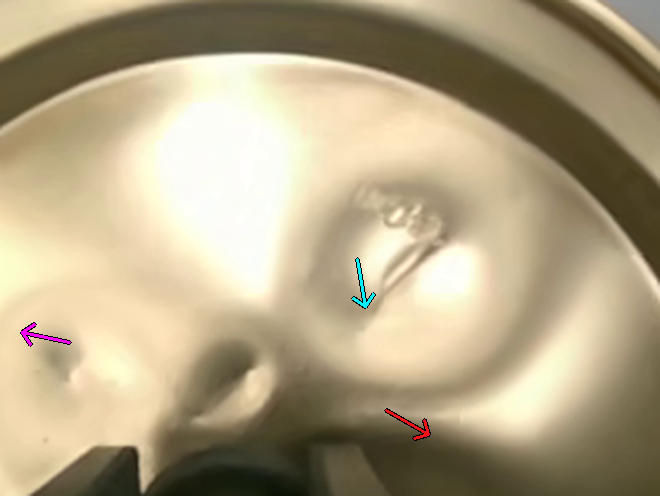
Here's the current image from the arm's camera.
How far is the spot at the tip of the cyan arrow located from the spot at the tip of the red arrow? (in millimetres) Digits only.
22
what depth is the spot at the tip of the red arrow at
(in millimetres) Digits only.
141
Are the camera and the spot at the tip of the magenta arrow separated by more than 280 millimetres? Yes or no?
no
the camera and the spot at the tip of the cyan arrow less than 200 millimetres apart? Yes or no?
yes
